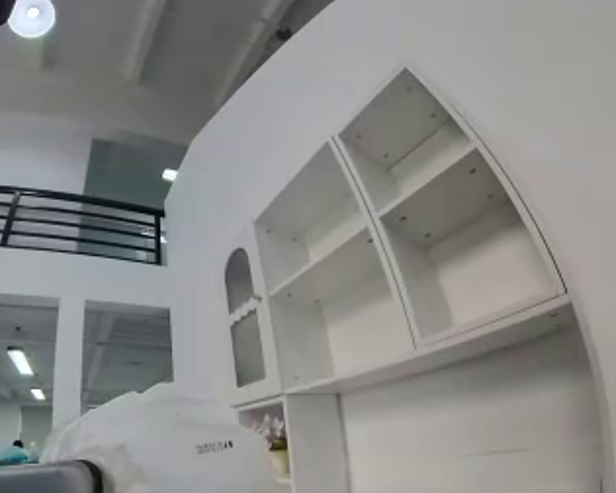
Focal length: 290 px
camera depth of the spot at 32,241: 6.9 feet.
camera-to-spot at 18,229 distance: 6.8 feet.
the spot at 178,128 distance from viewpoint: 13.5 feet.
measured depth of the spot at 10,163: 8.0 feet.
additional distance the spot at 141,122 beyond the spot at 214,143: 4.7 feet.
the spot at 249,147 camera range: 6.1 feet.
